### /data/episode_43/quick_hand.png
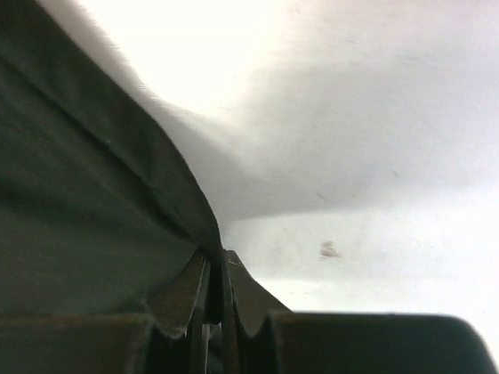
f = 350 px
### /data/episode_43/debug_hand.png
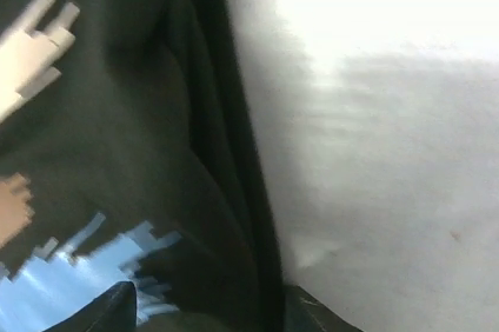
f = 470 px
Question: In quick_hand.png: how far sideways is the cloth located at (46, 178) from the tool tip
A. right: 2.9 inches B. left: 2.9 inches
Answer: B. left: 2.9 inches

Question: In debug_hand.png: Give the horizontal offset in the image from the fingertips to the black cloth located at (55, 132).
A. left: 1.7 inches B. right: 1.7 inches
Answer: A. left: 1.7 inches

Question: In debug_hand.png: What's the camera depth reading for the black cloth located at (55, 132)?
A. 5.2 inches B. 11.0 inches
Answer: A. 5.2 inches

